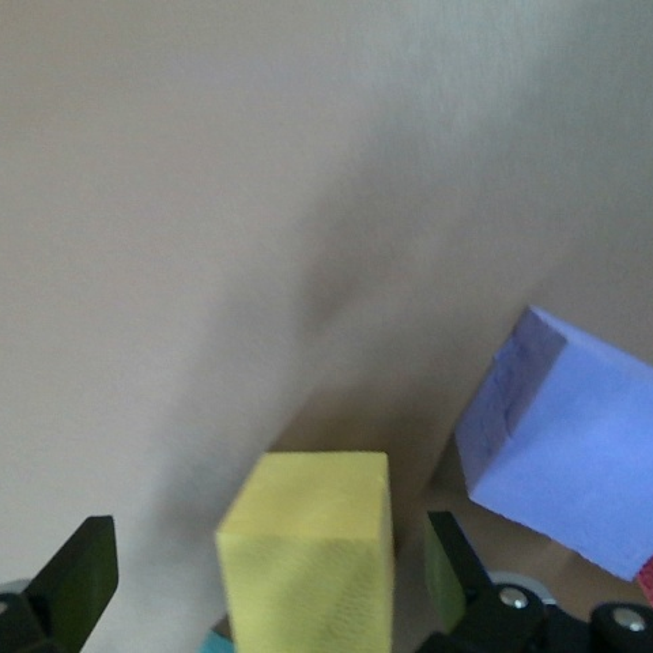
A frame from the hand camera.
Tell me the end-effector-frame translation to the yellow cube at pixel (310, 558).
You'd move 1.2 centimetres to the right, 2.4 centimetres down and 1.9 centimetres forward.
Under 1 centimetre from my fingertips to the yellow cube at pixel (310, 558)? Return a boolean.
False
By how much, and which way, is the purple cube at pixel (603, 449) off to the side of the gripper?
10.2 centimetres to the right or so.
